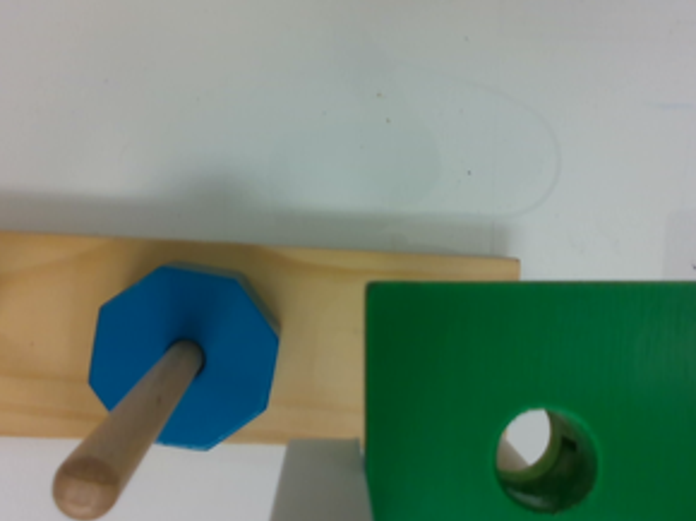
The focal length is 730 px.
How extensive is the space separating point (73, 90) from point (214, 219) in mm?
82

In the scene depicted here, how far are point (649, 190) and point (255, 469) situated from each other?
218 millimetres

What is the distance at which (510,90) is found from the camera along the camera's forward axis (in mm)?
331

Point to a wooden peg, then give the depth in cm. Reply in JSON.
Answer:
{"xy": [123, 440], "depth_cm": 17.1}

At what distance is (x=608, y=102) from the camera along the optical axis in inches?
13.10

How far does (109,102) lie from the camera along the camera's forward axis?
32.4 centimetres

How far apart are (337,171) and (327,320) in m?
0.067

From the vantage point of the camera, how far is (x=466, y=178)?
0.332m

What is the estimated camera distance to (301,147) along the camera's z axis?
328 millimetres

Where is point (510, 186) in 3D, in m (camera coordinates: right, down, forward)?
(0.073, -0.034, 0.333)

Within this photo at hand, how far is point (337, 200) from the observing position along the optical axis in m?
0.330

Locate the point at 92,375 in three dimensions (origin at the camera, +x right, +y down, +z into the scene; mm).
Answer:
(-97, 44, 280)

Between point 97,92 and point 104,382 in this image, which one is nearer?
point 104,382

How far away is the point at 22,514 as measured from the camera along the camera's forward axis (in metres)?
0.331

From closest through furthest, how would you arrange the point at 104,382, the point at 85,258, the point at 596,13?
the point at 104,382 < the point at 85,258 < the point at 596,13

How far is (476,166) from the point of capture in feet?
1.088

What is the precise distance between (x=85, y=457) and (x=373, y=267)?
17.5 centimetres

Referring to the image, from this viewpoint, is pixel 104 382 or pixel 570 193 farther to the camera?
pixel 570 193
